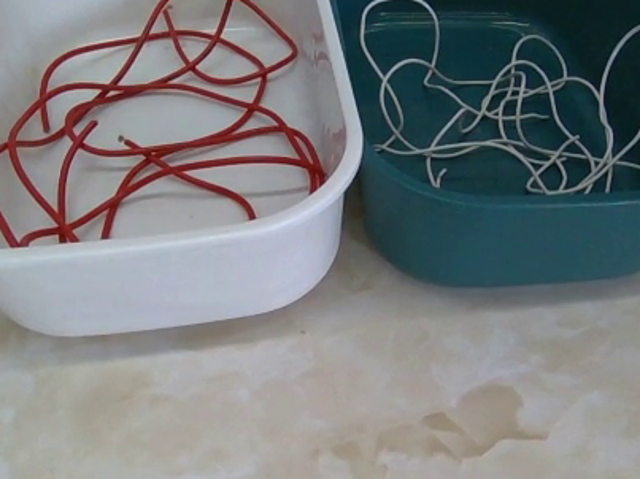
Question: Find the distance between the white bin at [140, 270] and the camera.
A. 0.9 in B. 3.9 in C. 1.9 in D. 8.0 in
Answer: D. 8.0 in

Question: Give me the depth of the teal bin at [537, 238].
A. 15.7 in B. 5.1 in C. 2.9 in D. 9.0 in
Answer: D. 9.0 in

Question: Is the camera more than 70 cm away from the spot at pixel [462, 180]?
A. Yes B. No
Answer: B. No

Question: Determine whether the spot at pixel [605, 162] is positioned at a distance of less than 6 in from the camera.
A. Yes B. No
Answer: B. No

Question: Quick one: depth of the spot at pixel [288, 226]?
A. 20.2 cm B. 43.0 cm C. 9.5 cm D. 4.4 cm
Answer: A. 20.2 cm

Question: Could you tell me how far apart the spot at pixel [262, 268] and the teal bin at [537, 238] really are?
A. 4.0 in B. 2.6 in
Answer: A. 4.0 in

